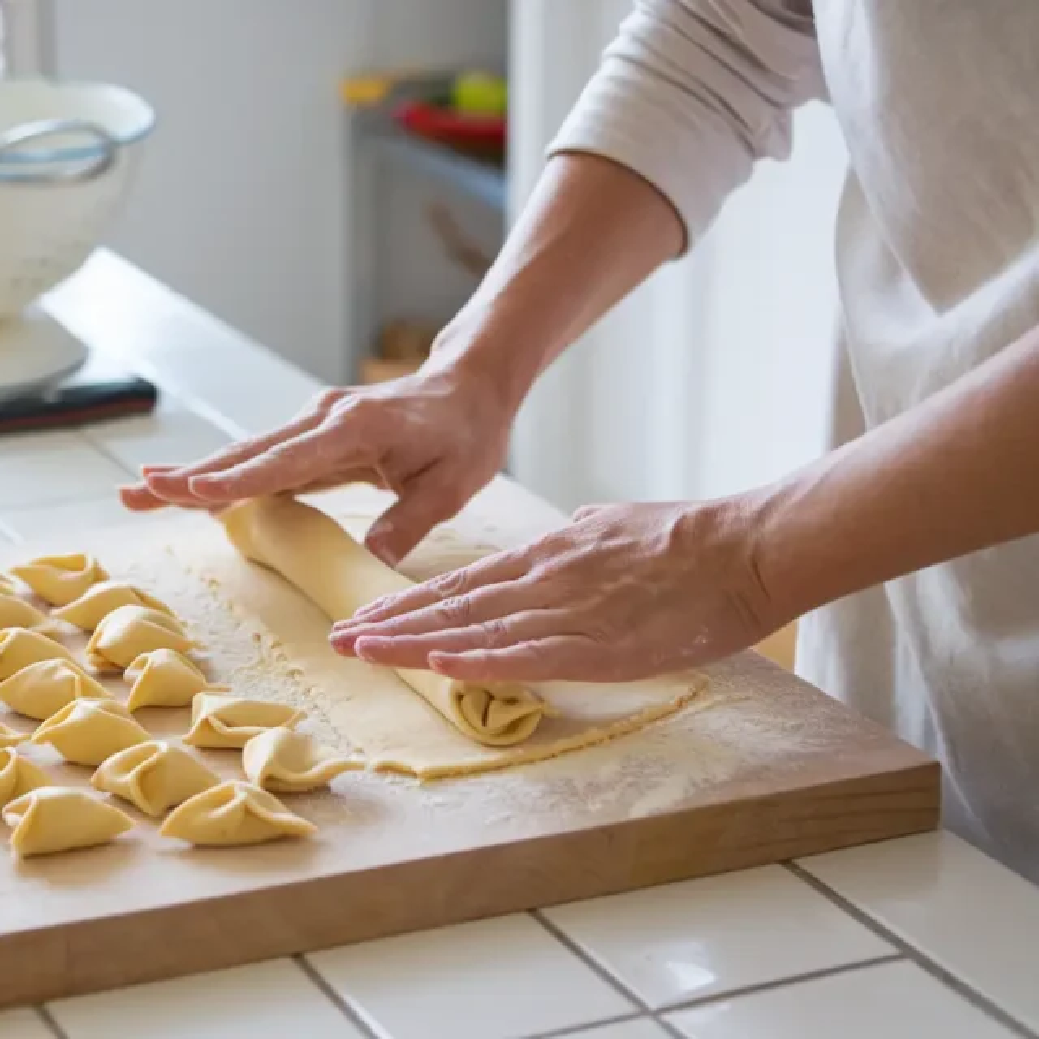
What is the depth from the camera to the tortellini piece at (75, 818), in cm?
92.5
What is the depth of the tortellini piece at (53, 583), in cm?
122.9
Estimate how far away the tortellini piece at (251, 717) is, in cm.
104.4
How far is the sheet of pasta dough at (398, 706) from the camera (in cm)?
108.3
